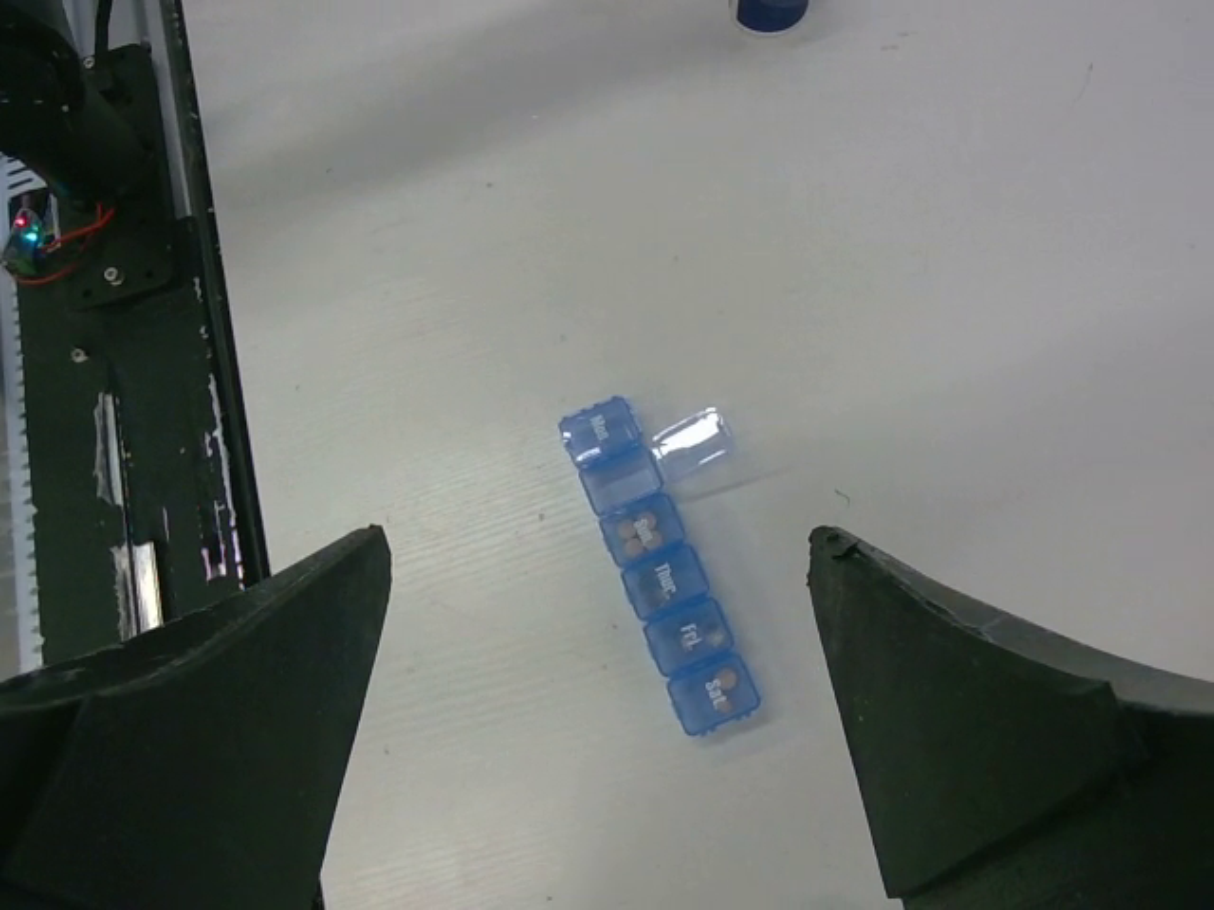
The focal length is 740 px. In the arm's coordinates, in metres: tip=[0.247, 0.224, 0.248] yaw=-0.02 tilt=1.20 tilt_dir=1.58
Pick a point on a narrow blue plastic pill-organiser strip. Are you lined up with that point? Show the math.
Narrow blue plastic pill-organiser strip: at (689, 636)
Spot straight below the gripper: (630, 633)
Error right in the image ≈ 0.028 m
Error up in the image ≈ -0.003 m
Image right, in the arm's axes = (cos(yaw), sin(yaw)) = (cos(-0.02), sin(-0.02)) = (1.000, -0.020)
Image up, in the arm's axes = (-sin(yaw), cos(yaw)) = (0.020, 1.000)
Move = error right × image right + error up × image up = 0.028 × (1.000, -0.020) + (-0.003) × (0.020, 1.000) = (0.028, -0.004) m
Goal = tip + move = (0.247, 0.224) + (0.028, -0.004) = (0.275, 0.220) m
Length of the move = √(0.028² + (-0.004)²) = 0.028 m
Lined up (within 0.02 m)? 0.028 ≥ 0.02, so no
